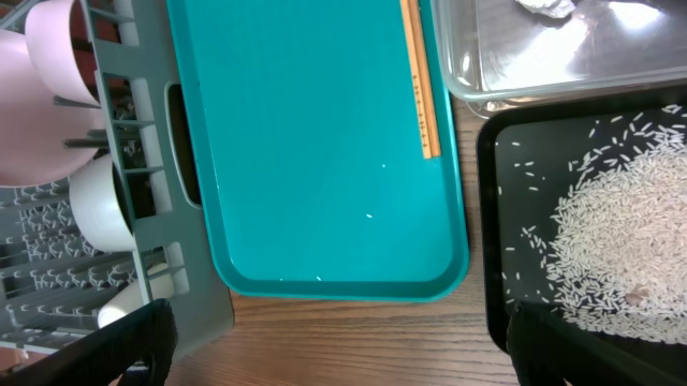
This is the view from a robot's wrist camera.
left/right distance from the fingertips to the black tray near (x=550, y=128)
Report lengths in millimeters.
The horizontal offset in the image from the tool tip to the black tray is 158 mm right.
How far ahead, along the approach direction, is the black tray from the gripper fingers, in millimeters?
Measured along the approach axis, the fingertips are short of the black tray by 189 mm.
